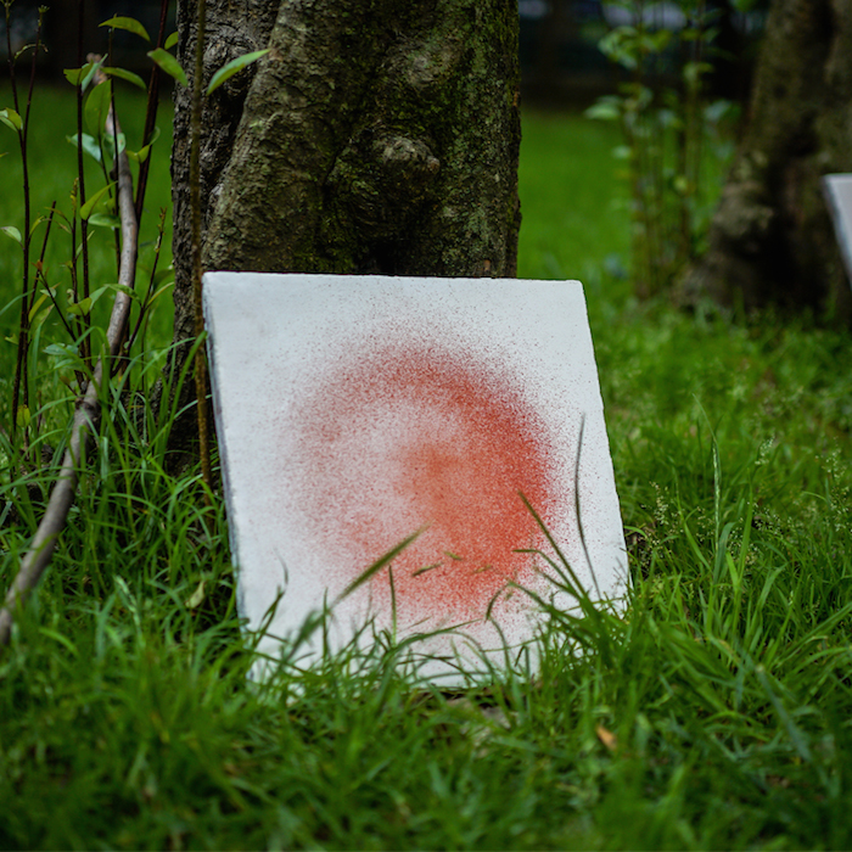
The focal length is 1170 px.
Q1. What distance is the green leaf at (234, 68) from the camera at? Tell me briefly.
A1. Around 100.5 centimeters.

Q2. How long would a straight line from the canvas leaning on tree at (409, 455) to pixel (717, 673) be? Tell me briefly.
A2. Just about 34.3 centimeters.

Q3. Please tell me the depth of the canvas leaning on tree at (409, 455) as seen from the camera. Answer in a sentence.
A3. It's roughly 111.6 centimeters from the lens.

